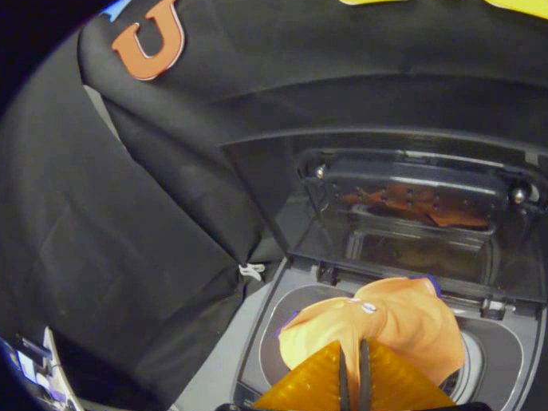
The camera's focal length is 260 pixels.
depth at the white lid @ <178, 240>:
white lid not found
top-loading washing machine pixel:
<517, 364>
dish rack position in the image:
dish rack not found
